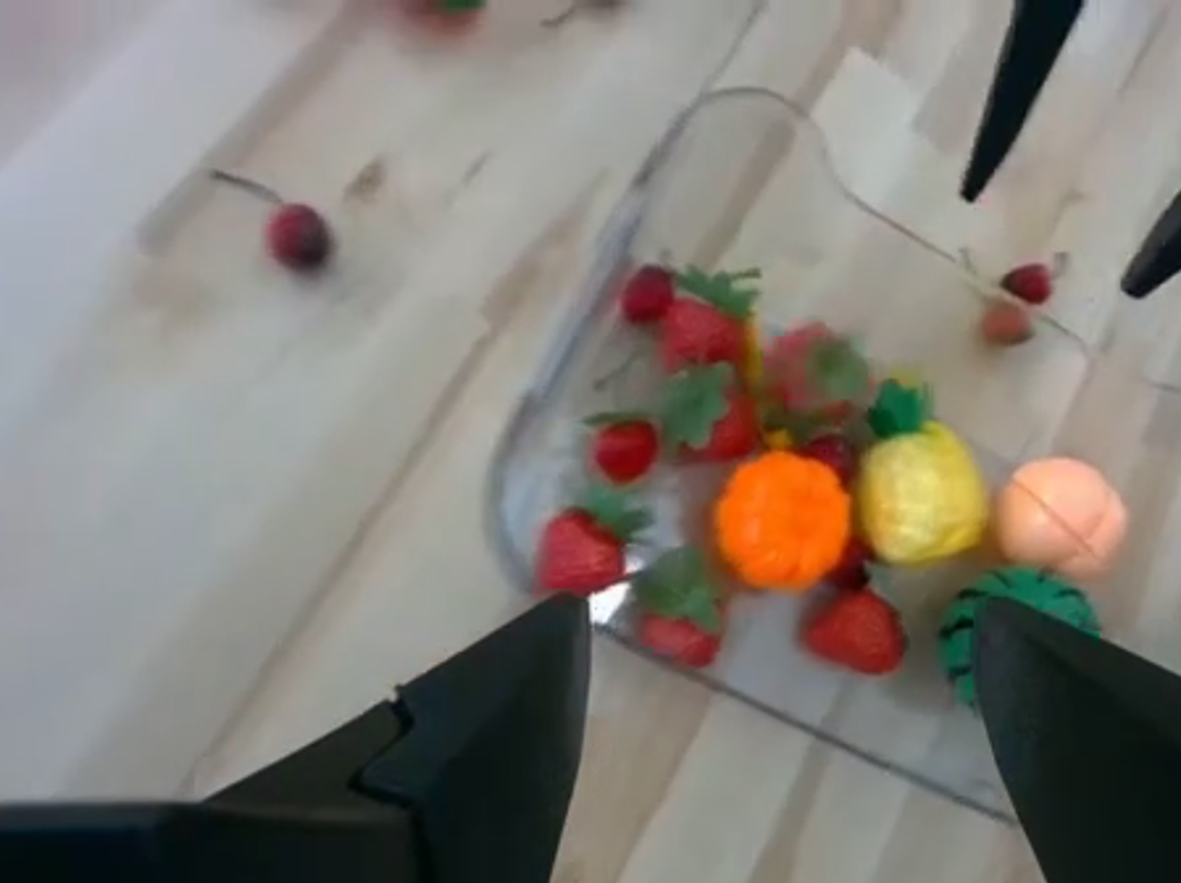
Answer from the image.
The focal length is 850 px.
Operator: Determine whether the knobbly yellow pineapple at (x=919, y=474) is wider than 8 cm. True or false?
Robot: false
